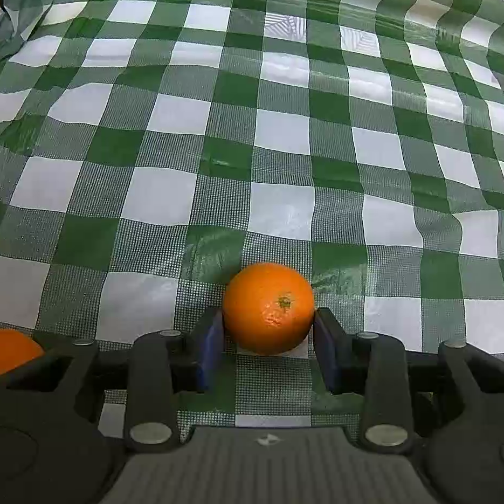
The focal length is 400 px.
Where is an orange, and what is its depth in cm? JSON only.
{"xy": [268, 303], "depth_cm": 14.1}
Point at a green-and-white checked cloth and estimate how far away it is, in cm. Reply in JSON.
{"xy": [423, 87], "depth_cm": 27.7}
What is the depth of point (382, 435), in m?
0.06
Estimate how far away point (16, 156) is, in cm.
18.1
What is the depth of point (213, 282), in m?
0.17
